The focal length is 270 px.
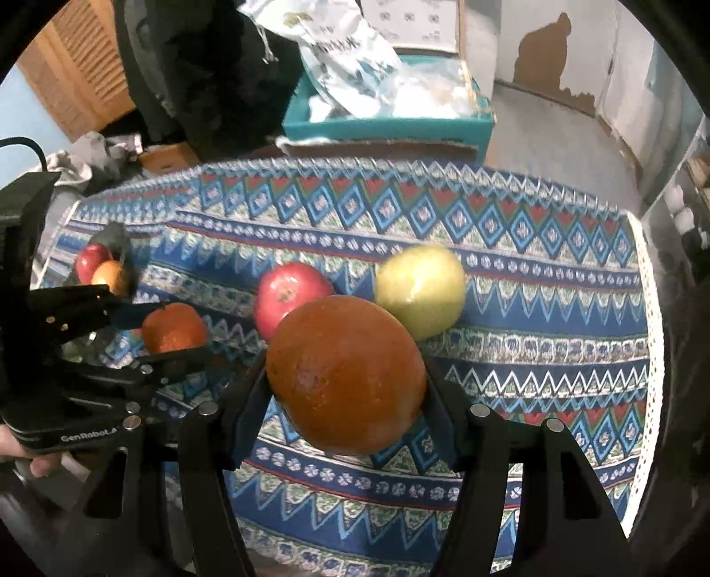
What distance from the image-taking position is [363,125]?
0.376m

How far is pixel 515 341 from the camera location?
8.02 inches

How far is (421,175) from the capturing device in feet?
0.851

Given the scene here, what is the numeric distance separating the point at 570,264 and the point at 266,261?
1.049 feet

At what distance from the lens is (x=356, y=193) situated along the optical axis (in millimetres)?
270

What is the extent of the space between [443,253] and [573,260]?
16.9 cm

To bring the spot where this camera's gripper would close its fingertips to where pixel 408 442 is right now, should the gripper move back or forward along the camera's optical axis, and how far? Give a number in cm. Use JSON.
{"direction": "forward", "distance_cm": 5.7}

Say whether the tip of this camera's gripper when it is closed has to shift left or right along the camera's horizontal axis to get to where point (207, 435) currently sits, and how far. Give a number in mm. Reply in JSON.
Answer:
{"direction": "left", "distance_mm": 39}

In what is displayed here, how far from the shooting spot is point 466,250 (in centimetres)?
24.3

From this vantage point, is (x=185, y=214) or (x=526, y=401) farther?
(x=185, y=214)

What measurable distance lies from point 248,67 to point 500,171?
560 mm

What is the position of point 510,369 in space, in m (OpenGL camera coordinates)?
(0.142, -0.070, -0.194)

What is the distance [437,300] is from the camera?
17.8 centimetres

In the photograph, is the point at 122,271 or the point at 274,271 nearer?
the point at 274,271

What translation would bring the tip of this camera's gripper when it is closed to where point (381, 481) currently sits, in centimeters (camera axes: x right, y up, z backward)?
(2.8, -11.2, -4.1)

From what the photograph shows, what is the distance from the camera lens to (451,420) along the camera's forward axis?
0.230 ft

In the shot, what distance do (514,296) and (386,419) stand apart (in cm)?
20.6

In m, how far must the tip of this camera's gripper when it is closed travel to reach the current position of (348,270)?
0.139

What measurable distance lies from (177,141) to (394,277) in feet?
3.047

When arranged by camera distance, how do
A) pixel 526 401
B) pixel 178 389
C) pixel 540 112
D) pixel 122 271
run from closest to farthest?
1. pixel 526 401
2. pixel 178 389
3. pixel 122 271
4. pixel 540 112

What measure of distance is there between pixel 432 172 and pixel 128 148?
1090 millimetres

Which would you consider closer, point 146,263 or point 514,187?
point 514,187

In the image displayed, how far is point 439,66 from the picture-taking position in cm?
29.9

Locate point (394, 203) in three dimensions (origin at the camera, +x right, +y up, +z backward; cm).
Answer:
(5.1, 8.4, -26.2)

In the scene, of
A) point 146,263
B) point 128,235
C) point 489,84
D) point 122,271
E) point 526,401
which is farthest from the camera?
point 489,84

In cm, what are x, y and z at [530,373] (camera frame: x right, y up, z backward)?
(16.1, -7.5, -18.7)

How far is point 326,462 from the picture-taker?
18.5 centimetres
